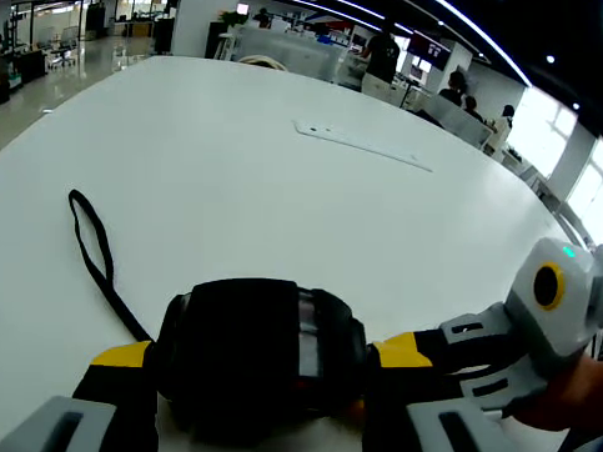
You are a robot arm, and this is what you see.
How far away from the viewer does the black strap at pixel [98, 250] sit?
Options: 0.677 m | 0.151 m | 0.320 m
0.151 m
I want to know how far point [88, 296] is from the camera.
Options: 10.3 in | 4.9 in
4.9 in
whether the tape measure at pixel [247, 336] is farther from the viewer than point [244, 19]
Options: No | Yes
No
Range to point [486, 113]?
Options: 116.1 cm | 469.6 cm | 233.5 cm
469.6 cm
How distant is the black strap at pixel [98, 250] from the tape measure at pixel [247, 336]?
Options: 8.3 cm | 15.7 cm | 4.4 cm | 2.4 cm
15.7 cm
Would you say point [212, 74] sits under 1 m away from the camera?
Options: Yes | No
Yes
